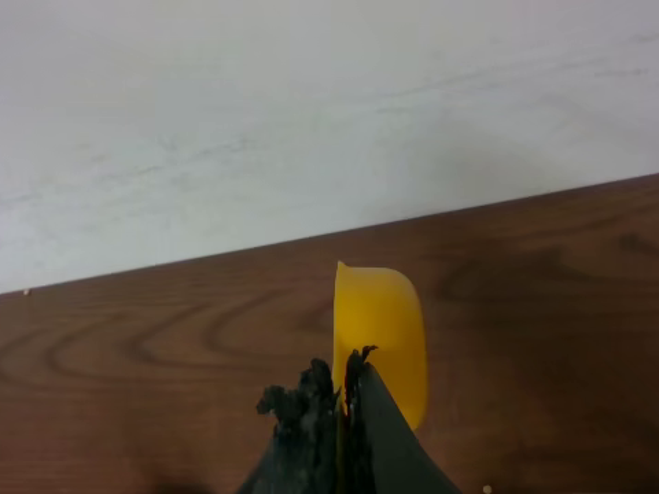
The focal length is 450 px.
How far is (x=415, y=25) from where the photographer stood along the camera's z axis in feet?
1.073

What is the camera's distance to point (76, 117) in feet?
1.237

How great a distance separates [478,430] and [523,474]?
0.134 ft

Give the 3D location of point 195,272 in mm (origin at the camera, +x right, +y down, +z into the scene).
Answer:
(-156, 30, 520)

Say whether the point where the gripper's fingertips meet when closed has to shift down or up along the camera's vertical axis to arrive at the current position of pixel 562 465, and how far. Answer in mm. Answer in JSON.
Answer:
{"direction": "down", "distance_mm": 121}

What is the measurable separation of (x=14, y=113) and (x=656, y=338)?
1.827 feet

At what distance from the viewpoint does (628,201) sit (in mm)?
428

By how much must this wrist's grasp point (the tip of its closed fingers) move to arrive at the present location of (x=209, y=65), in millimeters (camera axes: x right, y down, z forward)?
(-93, -177, 251)

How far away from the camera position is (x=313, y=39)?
0.332 m

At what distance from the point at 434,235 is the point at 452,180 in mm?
59

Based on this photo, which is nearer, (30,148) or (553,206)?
(30,148)

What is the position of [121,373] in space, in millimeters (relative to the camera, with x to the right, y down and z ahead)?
(-217, 133, 462)

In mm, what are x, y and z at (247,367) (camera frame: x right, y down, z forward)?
(-78, 115, 427)

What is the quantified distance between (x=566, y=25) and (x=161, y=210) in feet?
1.311

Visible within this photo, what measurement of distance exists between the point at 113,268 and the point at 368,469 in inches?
21.87

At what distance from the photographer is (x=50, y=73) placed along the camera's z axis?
347 mm

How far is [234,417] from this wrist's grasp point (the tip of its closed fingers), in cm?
33.9

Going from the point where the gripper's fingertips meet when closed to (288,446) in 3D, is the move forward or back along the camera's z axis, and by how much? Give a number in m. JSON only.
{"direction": "back", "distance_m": 0.027}

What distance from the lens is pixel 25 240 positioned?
501mm

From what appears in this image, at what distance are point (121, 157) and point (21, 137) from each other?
0.281 ft

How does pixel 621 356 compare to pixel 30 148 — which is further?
pixel 30 148

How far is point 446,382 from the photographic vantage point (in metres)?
0.370

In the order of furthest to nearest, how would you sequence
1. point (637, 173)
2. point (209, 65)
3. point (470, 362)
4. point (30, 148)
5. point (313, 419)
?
point (637, 173)
point (30, 148)
point (470, 362)
point (209, 65)
point (313, 419)

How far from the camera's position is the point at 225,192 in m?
0.448

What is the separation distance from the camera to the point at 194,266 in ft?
1.722

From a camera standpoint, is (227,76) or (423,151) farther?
(423,151)

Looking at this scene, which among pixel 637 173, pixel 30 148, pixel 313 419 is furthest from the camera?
pixel 637 173
